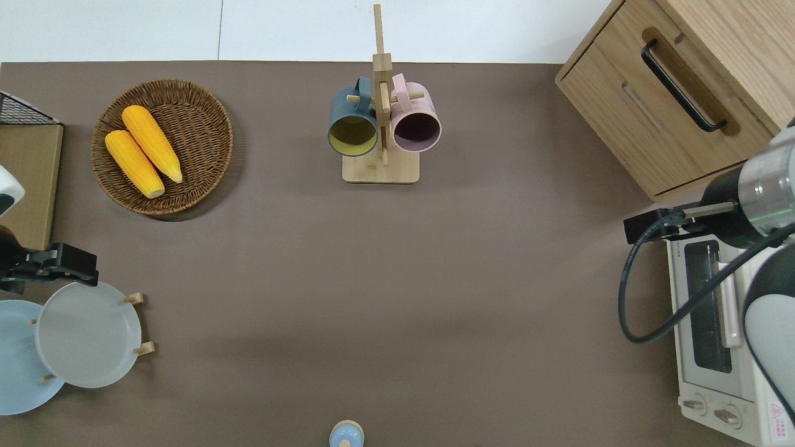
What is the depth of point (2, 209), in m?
0.397
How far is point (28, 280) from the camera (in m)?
0.474
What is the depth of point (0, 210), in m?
0.396
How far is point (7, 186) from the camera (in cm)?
39.1
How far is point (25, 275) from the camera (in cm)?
46.8
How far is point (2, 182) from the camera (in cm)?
39.1
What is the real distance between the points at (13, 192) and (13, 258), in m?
0.085
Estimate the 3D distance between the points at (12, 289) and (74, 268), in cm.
13.2
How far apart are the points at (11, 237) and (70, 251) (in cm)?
5.2
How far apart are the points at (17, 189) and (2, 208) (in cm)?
2.1
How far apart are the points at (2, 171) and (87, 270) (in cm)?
14.4
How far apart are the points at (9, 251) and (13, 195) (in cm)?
7.3
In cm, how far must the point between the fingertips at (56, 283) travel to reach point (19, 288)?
4.2
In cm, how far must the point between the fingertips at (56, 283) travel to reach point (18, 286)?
4.3
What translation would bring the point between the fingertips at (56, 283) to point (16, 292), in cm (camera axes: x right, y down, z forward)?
-4.1, 0.9, -1.1
